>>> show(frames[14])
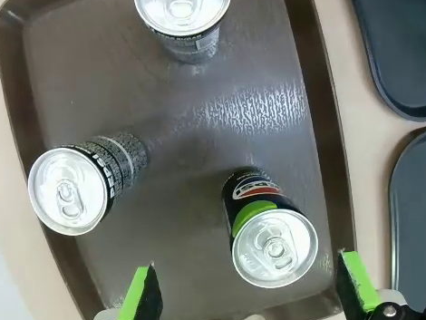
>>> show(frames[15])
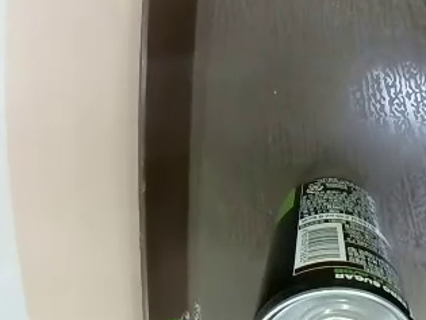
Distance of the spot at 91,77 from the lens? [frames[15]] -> It's roughly 0.249 meters from the lens.
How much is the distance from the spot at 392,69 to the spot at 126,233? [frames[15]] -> It's about 0.165 meters.
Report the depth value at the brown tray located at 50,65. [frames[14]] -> About 0.277 meters.
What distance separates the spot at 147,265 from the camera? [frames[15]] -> The depth is 0.245 meters.
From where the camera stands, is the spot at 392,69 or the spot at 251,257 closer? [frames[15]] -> the spot at 392,69
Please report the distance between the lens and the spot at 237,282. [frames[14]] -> Maybe 0.319 meters.
